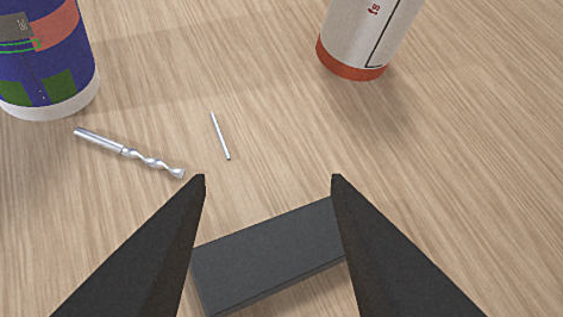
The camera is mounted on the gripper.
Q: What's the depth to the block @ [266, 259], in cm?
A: 21.0cm
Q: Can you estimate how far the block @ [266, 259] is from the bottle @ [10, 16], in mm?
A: 182mm
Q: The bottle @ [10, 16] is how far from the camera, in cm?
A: 18.5cm
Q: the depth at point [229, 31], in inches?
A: 13.1in
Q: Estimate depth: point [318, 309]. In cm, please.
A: 22.3cm
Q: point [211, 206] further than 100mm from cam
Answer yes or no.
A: yes
